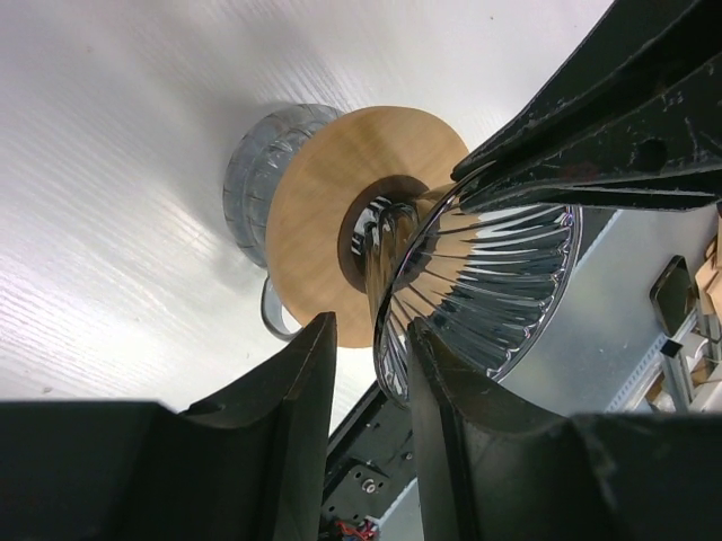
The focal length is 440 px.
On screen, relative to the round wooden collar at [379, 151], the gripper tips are lower.
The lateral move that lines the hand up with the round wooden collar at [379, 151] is 0.004 m to the right.
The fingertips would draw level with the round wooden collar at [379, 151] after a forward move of 0.083 m.
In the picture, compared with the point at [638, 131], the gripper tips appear lower.
